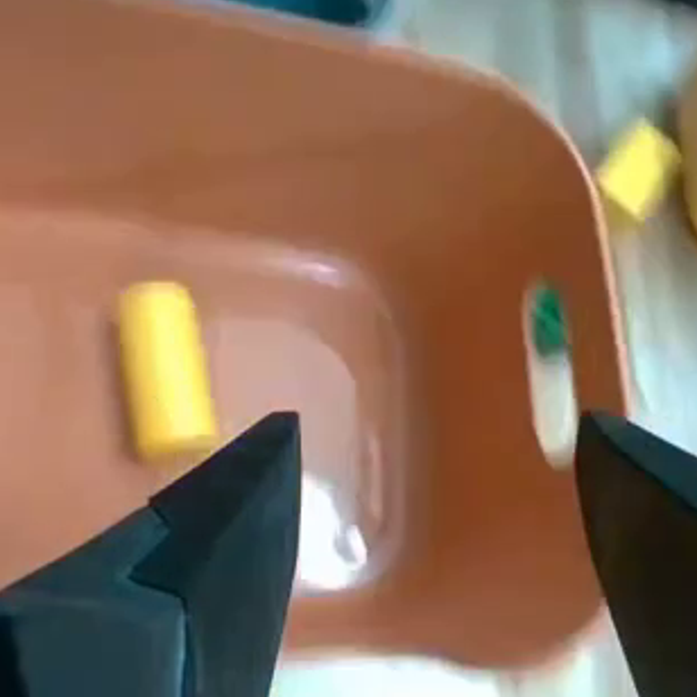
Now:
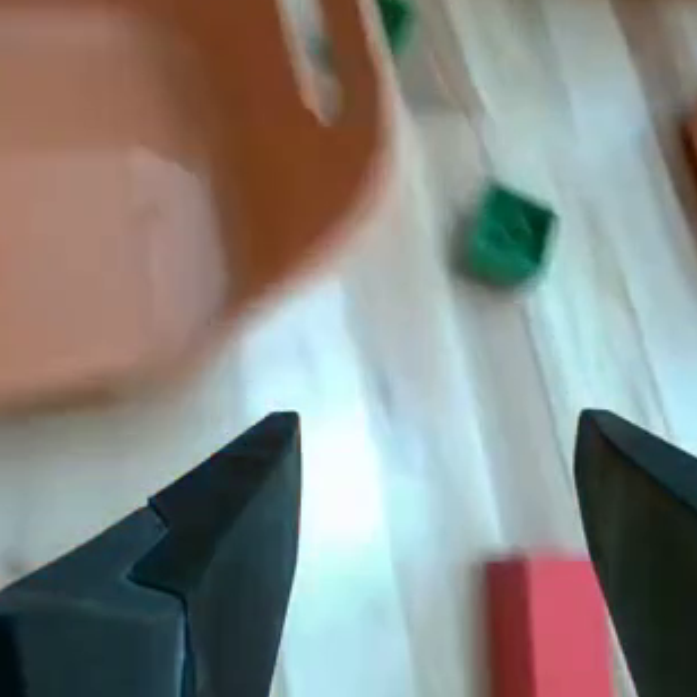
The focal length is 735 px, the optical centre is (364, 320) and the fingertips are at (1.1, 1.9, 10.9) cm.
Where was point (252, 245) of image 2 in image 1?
[431, 531]
